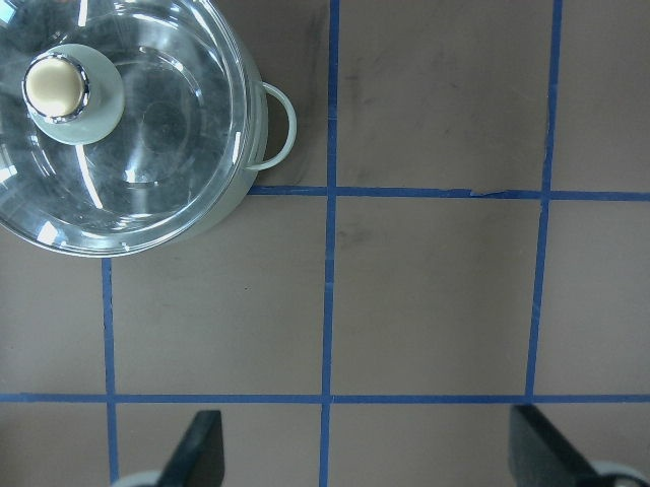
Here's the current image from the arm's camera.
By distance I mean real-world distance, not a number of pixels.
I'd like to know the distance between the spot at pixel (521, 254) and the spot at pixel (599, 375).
Approximately 7 inches.

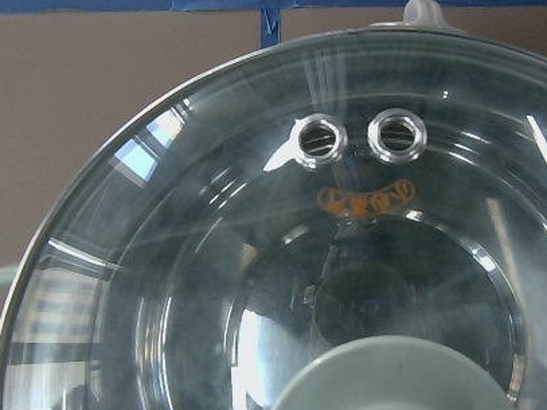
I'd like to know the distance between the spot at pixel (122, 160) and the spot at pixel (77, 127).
Approximately 6 inches.

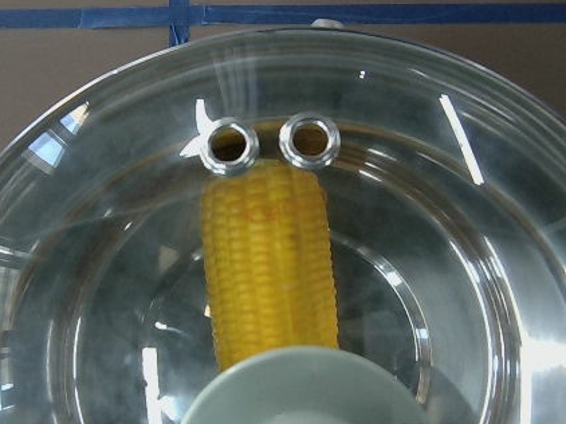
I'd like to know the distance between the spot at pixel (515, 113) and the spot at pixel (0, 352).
Approximately 8 inches.

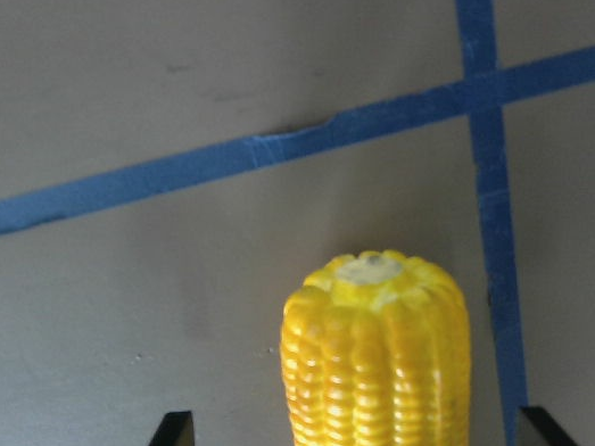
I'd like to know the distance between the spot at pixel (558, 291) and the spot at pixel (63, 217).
Approximately 6 inches.

